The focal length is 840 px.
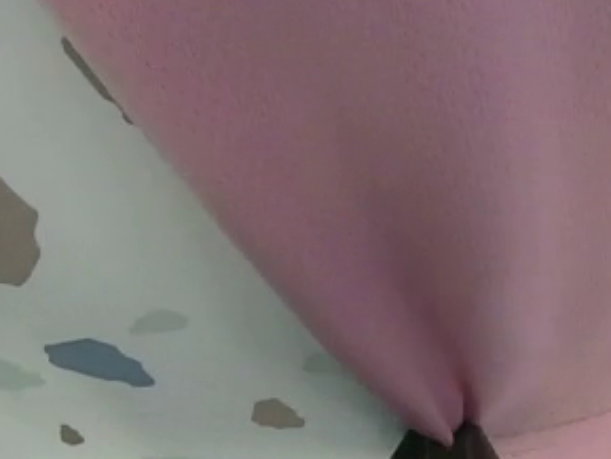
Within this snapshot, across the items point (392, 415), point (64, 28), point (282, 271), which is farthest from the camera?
point (392, 415)

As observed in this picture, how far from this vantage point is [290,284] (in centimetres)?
11.6

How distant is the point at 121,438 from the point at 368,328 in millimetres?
50

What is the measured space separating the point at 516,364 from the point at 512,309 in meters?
0.014

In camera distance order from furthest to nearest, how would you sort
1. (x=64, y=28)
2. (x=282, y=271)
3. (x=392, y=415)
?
(x=392, y=415) > (x=282, y=271) > (x=64, y=28)

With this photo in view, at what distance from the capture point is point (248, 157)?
10.2 cm

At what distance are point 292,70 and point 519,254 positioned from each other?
41 mm

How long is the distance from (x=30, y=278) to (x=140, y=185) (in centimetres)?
2.3

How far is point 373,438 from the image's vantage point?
145 millimetres

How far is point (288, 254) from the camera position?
4.44 inches

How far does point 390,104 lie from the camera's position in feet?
0.321

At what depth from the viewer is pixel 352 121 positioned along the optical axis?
100 millimetres

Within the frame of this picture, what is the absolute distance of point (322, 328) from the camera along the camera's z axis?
123 mm

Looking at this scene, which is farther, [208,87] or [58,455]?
[58,455]

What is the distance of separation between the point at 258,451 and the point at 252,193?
6.0cm

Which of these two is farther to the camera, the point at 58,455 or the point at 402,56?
the point at 58,455

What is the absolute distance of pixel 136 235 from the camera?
0.110m

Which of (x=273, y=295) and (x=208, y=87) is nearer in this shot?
(x=208, y=87)

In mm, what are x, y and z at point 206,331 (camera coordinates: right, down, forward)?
(-14, 15, 124)

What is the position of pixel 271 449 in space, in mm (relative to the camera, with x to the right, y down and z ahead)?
(-6, 39, 147)

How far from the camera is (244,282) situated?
0.381 ft

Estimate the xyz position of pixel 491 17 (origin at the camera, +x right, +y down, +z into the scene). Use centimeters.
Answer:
(2.0, -2.2, 8.9)
